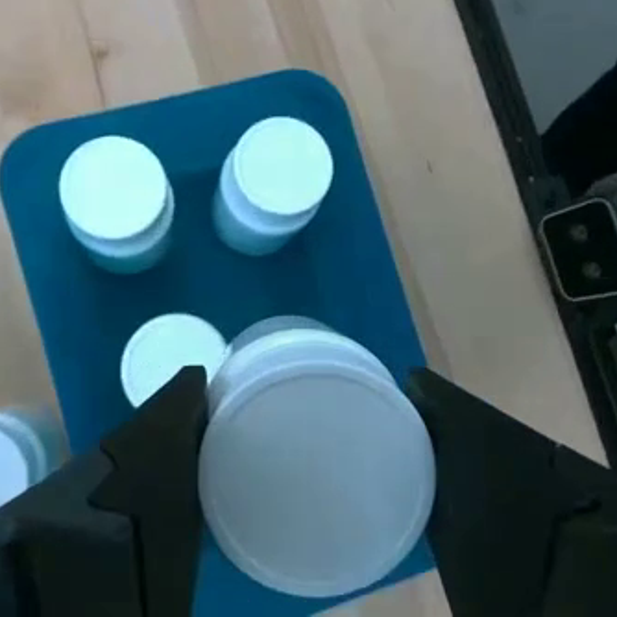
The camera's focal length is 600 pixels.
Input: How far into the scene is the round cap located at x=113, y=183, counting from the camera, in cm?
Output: 19.8 centimetres
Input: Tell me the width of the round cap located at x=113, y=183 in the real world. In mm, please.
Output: 34 millimetres
